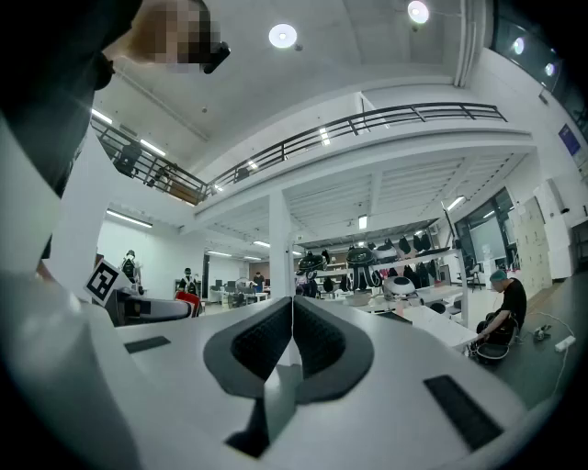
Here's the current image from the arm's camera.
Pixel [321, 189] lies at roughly 2.4 metres from the camera.
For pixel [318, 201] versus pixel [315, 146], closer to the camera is pixel [315, 146].
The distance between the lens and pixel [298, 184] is 1.9 metres.
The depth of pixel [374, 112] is 1.8 metres.
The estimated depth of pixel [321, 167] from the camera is 1.8 metres.
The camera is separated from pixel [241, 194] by 2.3 metres.
